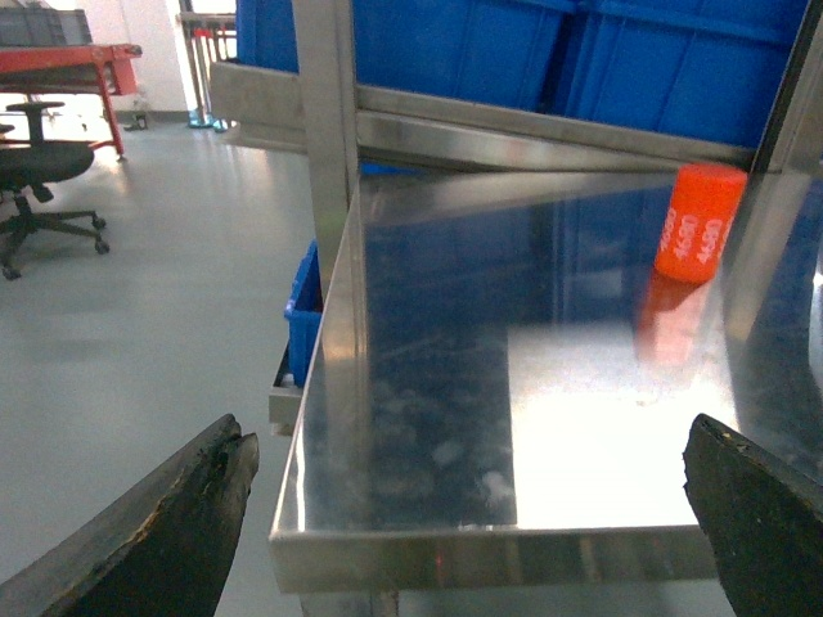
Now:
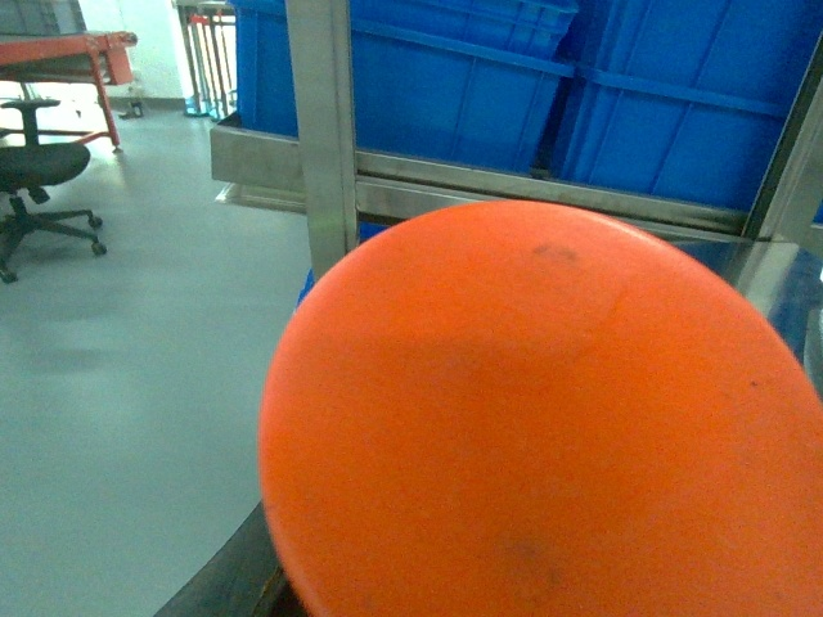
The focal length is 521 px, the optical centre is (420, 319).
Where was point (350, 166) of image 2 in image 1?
[350, 97]
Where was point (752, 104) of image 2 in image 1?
[758, 32]
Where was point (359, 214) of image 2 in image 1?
[360, 148]
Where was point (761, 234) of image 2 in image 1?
[771, 166]
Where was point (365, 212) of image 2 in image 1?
[366, 146]
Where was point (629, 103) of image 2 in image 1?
[632, 34]
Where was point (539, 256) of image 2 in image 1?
moved
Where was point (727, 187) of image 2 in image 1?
[733, 123]
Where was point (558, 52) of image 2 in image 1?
out of view
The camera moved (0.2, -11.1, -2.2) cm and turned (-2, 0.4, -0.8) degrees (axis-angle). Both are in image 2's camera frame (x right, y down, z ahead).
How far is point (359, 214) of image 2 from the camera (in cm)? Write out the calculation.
Same point in image 1: (360, 148)
Lens distortion: small
Corrected for the turn = (360, 148) rotated by (2, -0.4, 0.8) degrees = (358, 127)
Parallax in y = 127 - 214 = -87 px
Pixels from centre = 127 - 319 = -192 px
Depth = (focal length * move down - pixels from centre * move ahead) / parallax = (521 * (-11.1) - (-192) * (-2.2)) / (-87) = (-5783.1 - 422.4) / (-87) = -6205.5 / (-87) = 71.3 cm
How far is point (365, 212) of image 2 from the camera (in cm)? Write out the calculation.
Same point in image 1: (366, 146)
Lens distortion: small
Corrected for the turn = (366, 146) rotated by (2, -0.4, 0.8) degrees = (364, 125)
Parallax in y = 125 - 212 = -87 px
Pixels from centre = 125 - 319 = -194 px
Depth = (focal length * move down - pixels from centre * move ahead) / parallax = (521 * (-11.1) - (-194) * (-2.2)) / (-87) = (-5783.1 - 426.8) / (-87) = -6209.9 / (-87) = 71.4 cm
